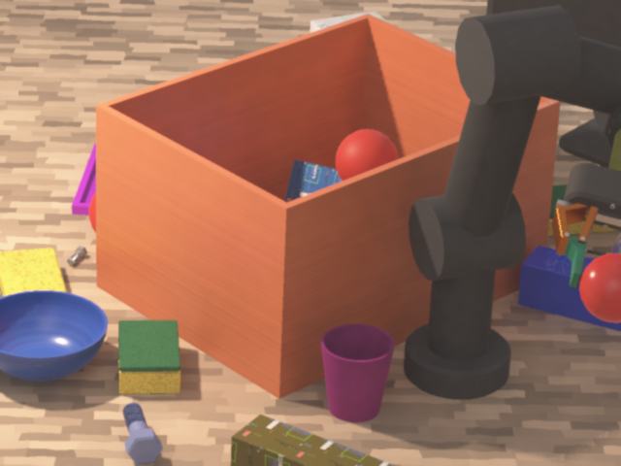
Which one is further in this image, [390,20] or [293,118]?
[390,20]

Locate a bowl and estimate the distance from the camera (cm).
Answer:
(49, 334), 261.3 cm

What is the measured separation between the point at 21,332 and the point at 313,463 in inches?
16.02

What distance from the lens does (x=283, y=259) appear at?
246.2 cm

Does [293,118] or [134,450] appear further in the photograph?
[293,118]

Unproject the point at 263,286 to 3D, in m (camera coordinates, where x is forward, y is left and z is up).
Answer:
(2.501, 0.047, -0.054)

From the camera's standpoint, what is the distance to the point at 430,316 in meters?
2.555

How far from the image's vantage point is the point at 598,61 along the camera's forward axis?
235.1cm

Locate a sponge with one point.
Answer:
[148,357]

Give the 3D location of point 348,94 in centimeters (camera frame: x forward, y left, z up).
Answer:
(288.6, -4.5, 16.1)

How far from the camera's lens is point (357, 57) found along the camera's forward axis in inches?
113.09

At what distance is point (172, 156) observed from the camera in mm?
2551

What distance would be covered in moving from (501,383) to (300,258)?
25.9 centimetres

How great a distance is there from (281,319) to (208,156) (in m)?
0.329

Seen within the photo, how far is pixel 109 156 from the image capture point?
8.647ft

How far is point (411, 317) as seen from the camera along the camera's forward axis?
2642 mm

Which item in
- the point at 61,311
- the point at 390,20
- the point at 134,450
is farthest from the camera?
the point at 390,20

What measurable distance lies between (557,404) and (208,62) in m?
0.905

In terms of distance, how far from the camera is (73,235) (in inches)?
111.43
